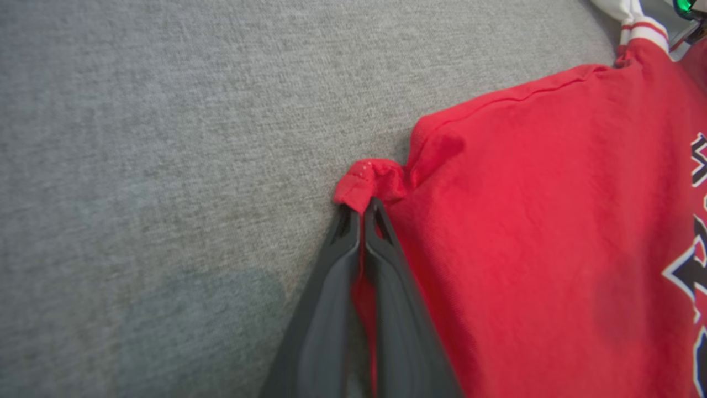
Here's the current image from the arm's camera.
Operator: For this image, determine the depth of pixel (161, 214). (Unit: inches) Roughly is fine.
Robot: Around 3 inches
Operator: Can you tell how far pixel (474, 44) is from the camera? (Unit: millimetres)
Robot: Around 131 millimetres
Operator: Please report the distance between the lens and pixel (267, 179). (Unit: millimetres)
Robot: Around 82 millimetres
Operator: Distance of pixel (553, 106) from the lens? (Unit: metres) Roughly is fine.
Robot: Around 0.13 metres
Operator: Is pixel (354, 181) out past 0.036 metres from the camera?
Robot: Yep
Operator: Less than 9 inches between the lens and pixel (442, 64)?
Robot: Yep
